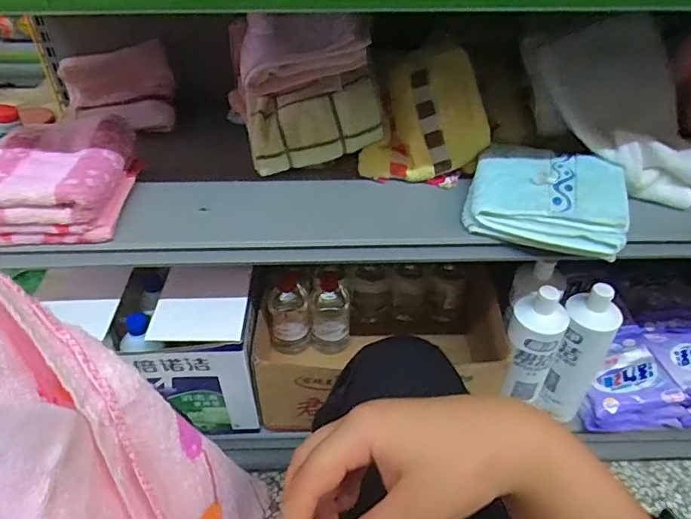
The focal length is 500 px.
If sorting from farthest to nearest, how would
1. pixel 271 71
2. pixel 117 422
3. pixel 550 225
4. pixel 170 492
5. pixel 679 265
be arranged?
pixel 679 265 > pixel 271 71 > pixel 550 225 > pixel 170 492 > pixel 117 422

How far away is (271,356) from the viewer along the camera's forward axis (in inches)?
37.41

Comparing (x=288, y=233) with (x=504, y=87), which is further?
(x=504, y=87)

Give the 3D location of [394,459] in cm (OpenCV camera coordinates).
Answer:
(2.4, 9.7, 24.3)

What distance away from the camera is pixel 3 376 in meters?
0.17

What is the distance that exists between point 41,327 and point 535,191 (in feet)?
1.80

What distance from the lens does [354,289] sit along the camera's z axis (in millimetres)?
982

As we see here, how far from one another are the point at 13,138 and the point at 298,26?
15.02 inches

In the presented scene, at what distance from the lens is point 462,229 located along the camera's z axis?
0.61m

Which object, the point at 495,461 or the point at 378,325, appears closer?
the point at 495,461

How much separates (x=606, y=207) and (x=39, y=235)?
67.0 cm

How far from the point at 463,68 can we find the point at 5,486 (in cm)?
60.6

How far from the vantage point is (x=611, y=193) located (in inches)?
24.00

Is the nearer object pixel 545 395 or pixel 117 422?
pixel 117 422

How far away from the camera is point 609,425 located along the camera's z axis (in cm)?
80.7

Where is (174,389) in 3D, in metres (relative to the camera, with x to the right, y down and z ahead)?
(-0.250, 0.190, 0.738)

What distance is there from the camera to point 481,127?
2.135 ft

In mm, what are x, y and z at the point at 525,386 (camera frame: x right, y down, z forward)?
(273, 193, 765)

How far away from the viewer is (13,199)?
54.9cm

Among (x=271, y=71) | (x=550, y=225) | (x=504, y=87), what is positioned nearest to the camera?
(x=550, y=225)

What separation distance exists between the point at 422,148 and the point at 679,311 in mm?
697

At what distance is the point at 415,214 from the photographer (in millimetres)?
642

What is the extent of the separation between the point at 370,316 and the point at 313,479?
0.78m
